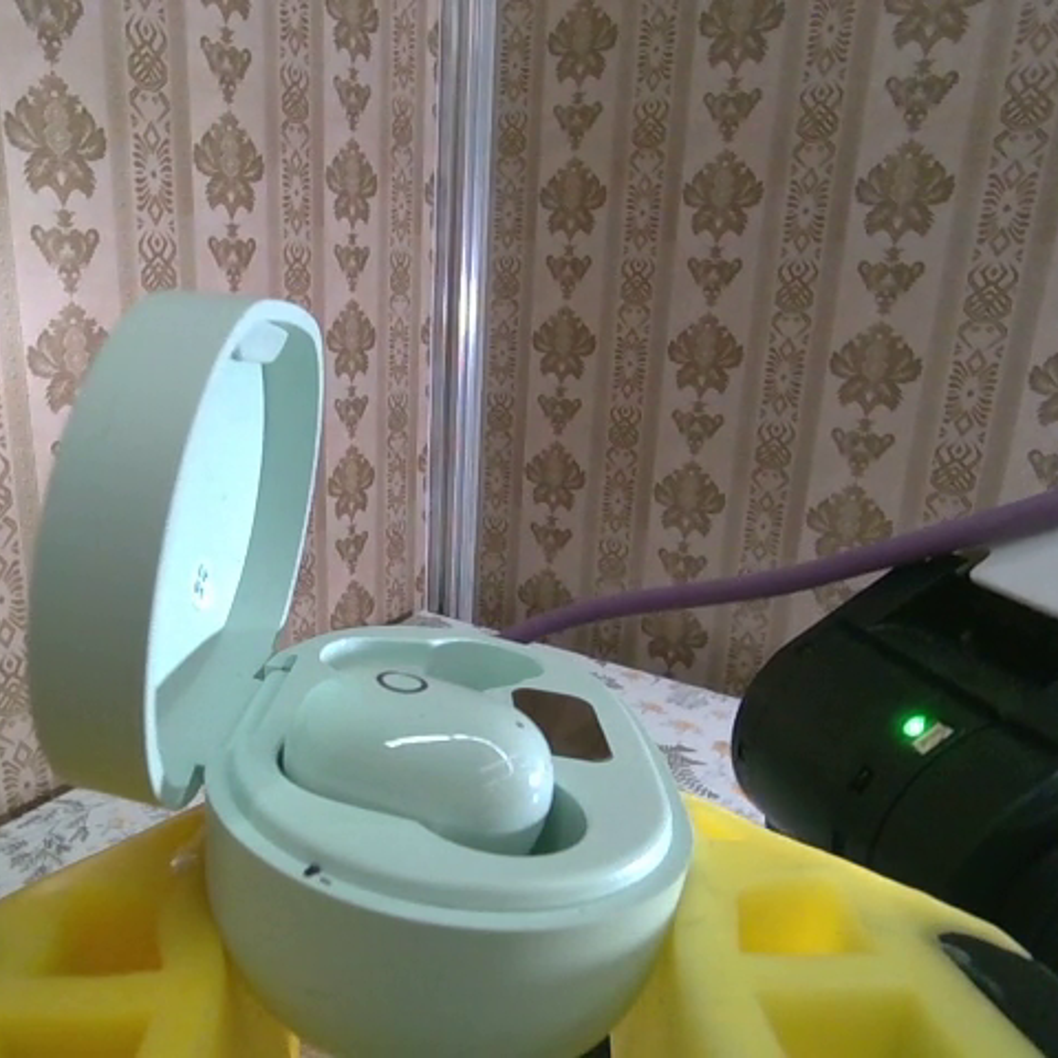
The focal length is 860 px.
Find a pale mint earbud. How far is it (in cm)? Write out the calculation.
Location: (441, 754)
Endpoints: (297, 709), (552, 794)
Apparent span = √((552 - 297)² + (794 - 709)²) = 269 px
Physical span ≈ 2.2 cm
Distance = focal length × physical span / apparent span = 860 × 2.2 / 269 = 7.0 cm
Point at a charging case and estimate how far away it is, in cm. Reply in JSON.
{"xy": [389, 937], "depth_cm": 5.3}
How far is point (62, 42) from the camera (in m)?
0.521
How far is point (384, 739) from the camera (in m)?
0.066
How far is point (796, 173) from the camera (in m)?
0.699
